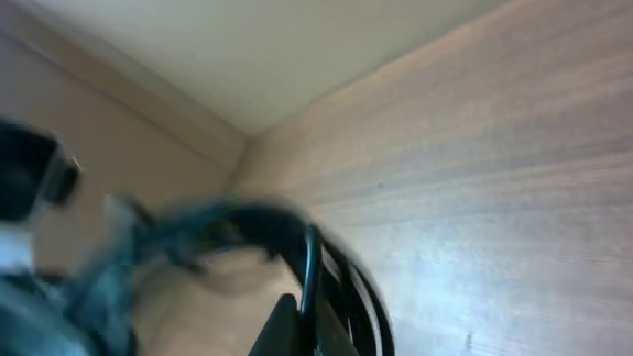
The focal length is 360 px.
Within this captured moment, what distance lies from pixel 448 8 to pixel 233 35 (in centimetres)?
36.6

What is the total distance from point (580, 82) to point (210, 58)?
623 mm

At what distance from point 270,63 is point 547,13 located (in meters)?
0.45

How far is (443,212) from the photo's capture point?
338mm

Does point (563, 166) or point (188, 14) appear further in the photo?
point (188, 14)

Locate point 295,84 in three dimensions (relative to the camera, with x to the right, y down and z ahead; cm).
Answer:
(-4.1, -18.4, 70.1)

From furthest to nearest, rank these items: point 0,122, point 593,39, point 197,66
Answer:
point 197,66 → point 593,39 → point 0,122

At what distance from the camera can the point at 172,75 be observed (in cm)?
81.2

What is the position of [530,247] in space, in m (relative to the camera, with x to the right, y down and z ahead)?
(0.154, 0.050, 0.260)

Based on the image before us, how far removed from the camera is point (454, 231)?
0.32 metres

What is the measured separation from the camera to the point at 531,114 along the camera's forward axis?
1.036ft

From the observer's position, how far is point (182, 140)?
86.6 cm

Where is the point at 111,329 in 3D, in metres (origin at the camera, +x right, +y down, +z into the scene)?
(-0.055, 0.041, 0.094)

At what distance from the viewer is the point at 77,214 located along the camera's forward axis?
0.74 m

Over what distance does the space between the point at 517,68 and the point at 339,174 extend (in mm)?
252

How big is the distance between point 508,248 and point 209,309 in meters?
0.52

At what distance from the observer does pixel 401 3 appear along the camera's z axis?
0.48 meters

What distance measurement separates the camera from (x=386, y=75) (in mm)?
554

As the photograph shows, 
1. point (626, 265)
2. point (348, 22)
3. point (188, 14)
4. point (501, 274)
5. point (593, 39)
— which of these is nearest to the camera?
point (626, 265)

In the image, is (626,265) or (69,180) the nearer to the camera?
(69,180)

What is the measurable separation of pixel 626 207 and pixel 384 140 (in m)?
0.27

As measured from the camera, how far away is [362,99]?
1.890 feet

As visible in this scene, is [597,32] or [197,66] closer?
[597,32]
